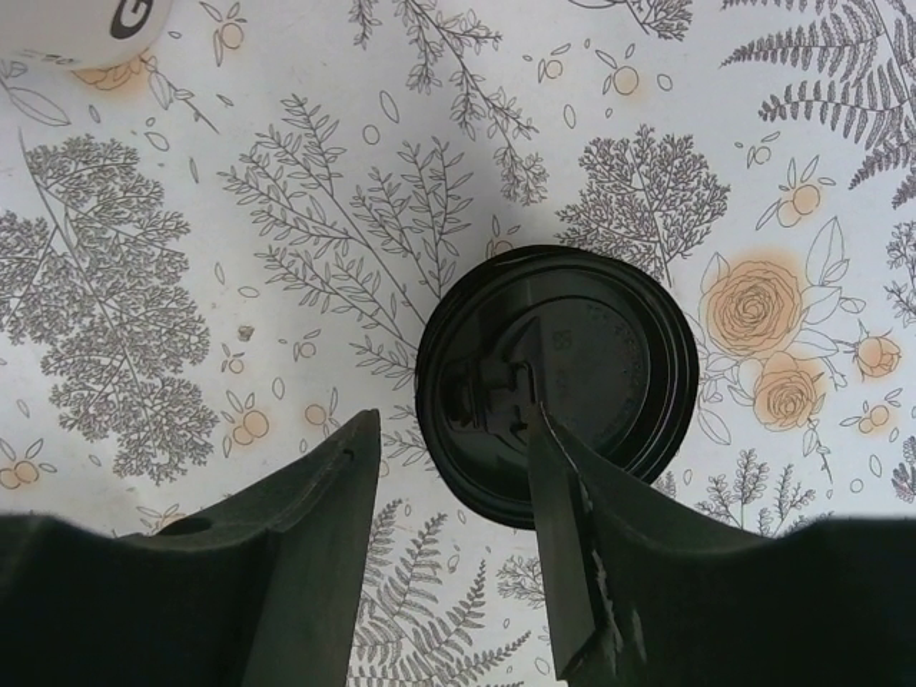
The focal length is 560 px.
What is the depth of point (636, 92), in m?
0.196
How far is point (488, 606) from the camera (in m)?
0.248
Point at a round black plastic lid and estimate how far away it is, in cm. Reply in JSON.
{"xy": [561, 328], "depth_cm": 18.5}
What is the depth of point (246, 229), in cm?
20.3
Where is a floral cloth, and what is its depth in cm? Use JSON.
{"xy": [246, 208], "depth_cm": 20.2}
